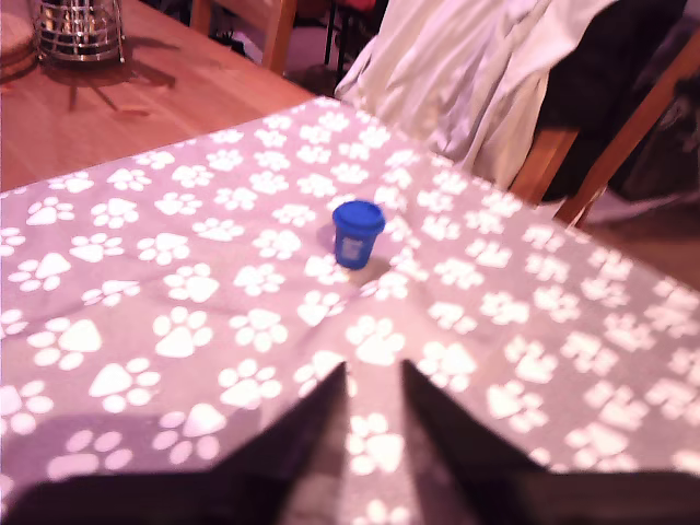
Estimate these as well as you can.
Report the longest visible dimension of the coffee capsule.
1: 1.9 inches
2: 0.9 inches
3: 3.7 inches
1
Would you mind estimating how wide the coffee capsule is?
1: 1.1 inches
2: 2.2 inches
1
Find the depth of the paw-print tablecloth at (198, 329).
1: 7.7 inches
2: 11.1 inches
2
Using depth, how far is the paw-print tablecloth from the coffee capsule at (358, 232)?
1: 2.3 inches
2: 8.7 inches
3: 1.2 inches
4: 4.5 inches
4
